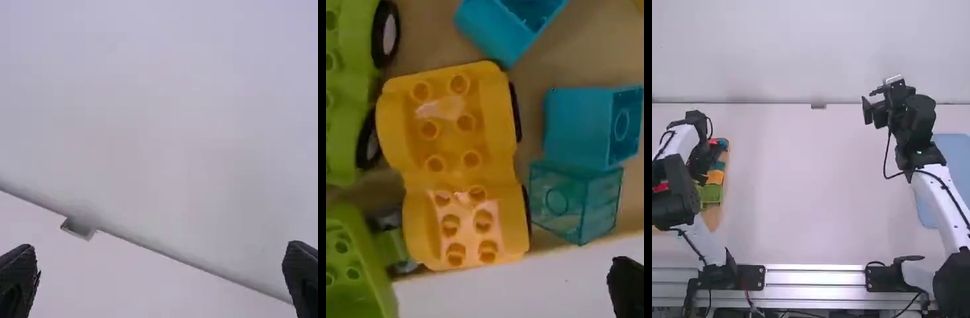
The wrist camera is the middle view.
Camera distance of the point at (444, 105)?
128 millimeters.
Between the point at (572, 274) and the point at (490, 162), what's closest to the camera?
The point at (490, 162).
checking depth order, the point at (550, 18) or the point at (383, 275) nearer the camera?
The point at (550, 18).
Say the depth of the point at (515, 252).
144 millimeters.
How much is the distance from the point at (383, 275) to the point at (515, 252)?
65 millimeters.
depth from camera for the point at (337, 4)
119 millimeters.
